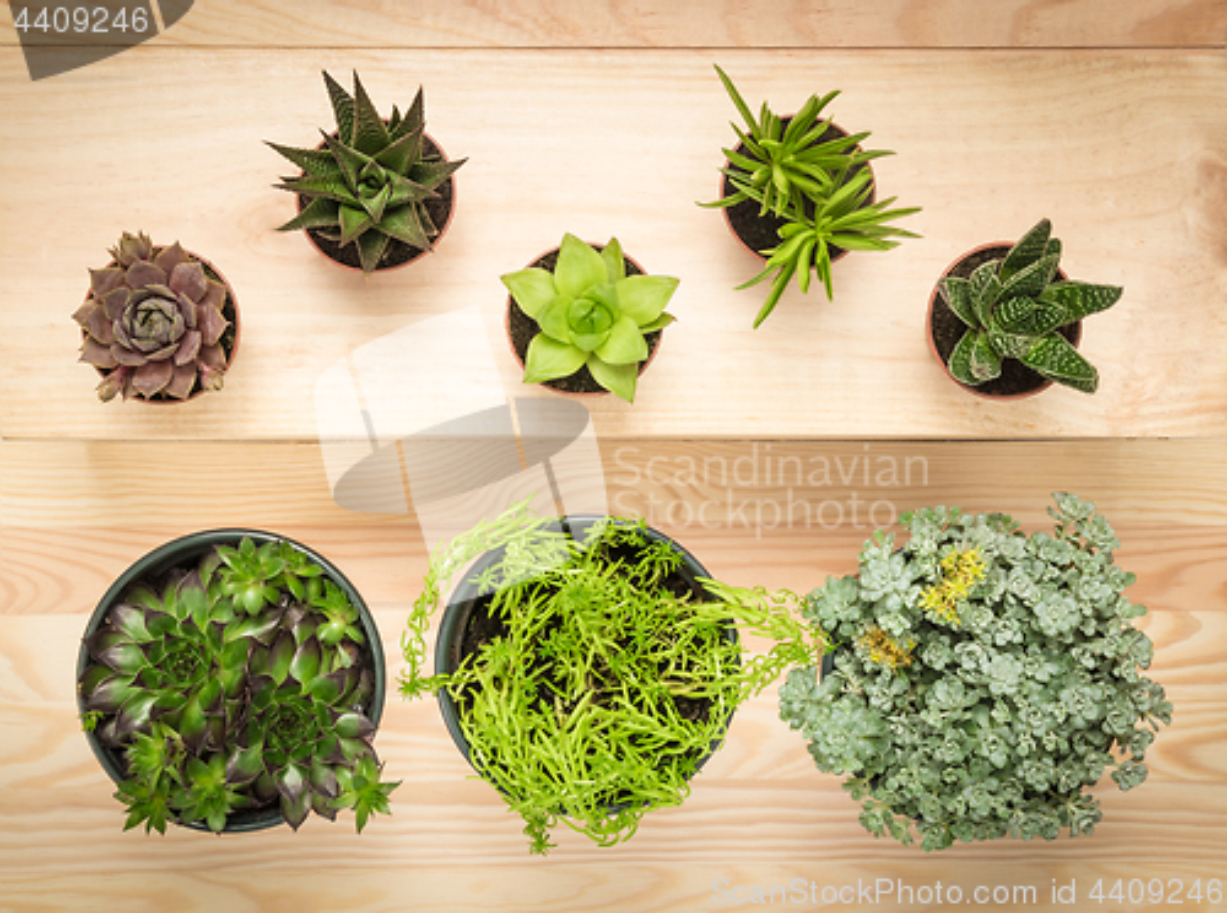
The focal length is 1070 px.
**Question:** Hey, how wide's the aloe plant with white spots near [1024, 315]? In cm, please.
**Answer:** I'd put it at 6.0 cm.

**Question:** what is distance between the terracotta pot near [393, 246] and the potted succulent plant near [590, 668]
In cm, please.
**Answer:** Around 18.1 cm, point to point.

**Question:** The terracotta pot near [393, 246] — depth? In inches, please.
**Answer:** The depth is 16.6 in.

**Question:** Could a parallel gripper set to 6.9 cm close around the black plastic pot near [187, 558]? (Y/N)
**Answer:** N

